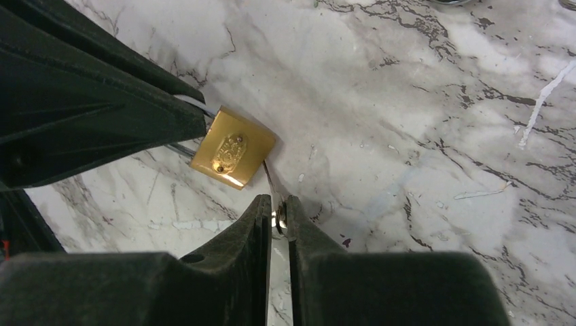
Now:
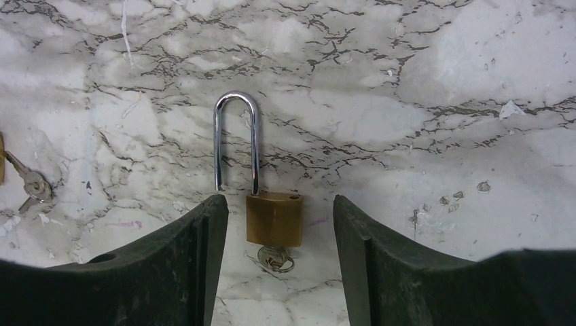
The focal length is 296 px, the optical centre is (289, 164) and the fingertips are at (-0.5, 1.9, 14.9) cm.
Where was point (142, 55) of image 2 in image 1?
[550, 140]
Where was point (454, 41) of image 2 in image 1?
out of view
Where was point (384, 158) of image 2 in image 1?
out of view
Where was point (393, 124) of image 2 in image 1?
out of view
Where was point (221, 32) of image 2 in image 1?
out of view
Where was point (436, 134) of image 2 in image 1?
out of view
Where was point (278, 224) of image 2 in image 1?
out of view
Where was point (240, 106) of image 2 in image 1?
out of view
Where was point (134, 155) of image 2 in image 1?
[439, 247]
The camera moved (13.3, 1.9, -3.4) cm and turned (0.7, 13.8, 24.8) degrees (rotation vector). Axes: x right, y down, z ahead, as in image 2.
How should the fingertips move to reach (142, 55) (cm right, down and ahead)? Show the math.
In image 1: (550, 140)
Lens distortion: small
Without the rotation = (550, 140) rotated by (-0.7, -13.8, -24.8) degrees = (418, 69)
Shift in x = 418 - 142 = 276 px
Pixels from centre = 418 - 289 = 129 px
Depth = (focal length * move right - pixels from centre * move ahead) / shift = (296 * 13.3 - 129 * (-3.4)) / 276 = (3936.8 - (-438.6)) / 276 = 4375.4 / 276 = 15.9 cm
Right of the camera: about -8.0 cm
Down from the camera: about -6.0 cm
From the fingertips = (right, down, depth) - fingertips = (-8.0, -6.0, 15.9) - (-0.5, 1.9, 14.9) = (-7.5, -7.9, 1.0) cm
Is that point where the fingertips would close? no
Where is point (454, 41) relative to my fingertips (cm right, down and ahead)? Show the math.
In image 1: out of view, so can't triangulate
Depth by eye: about 13.1 cm
Right of the camera = (x - centre x) * depth / focal length = (454 - 289) * 13.1 / 296 = 7.3 cm
Down from the camera = (y - centre y) * depth / focal length = (41 - 164) * 13.1 / 296 = -5.4 cm
From the fingertips = (right, down, depth) - fingertips = (7.3, -5.4, 13.1) - (-0.5, 1.9, 14.9) = (7.8, -7.3, -1.8) cm
Is that point where the fingertips would close? no
